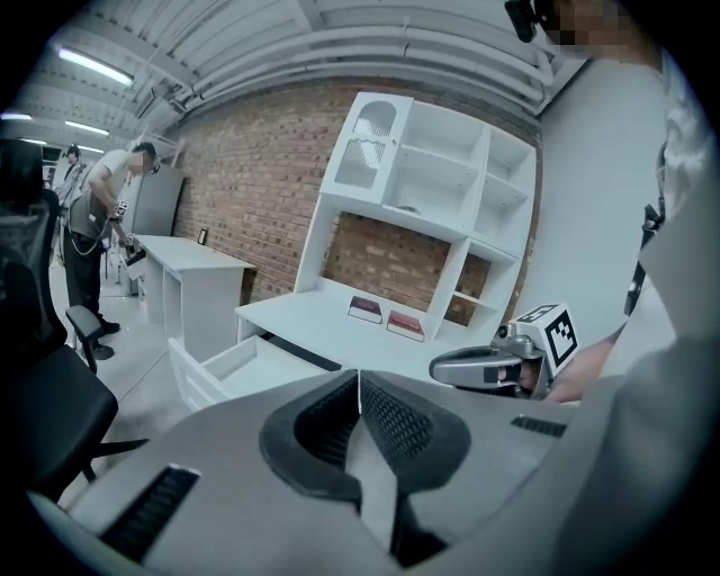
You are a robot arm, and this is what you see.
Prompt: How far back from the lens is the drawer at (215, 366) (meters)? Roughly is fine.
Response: Close to 0.38 meters.

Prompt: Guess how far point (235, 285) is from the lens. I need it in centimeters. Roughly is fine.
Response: About 103 centimeters.

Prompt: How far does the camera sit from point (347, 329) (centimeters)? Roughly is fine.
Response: I'd say 63 centimeters.

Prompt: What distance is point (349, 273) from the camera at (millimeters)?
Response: Around 1070 millimeters.

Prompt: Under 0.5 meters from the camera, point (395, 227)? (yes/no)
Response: No.

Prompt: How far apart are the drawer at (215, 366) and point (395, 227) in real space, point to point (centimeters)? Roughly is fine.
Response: Approximately 106 centimeters.

